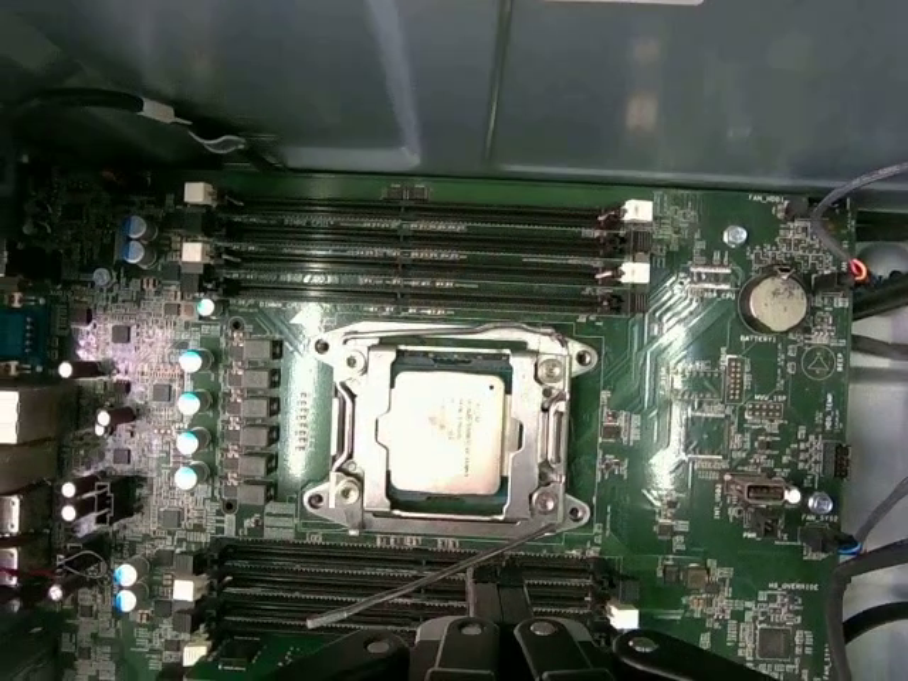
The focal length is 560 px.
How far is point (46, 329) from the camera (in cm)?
20.3
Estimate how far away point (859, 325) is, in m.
0.215
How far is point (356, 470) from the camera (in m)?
0.200
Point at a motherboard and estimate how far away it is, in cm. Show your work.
Position in the image: (342, 383)
Edges: (72, 424), (843, 432)
Apparent size = √((843 − 72)² + (432 − 424)²) = 771 px
Actual size ≈ 28.1 cm
Distance = focal length × actual size ÷ apparent size = 560 × 28.1 ÷ 771 = 20.4 cm
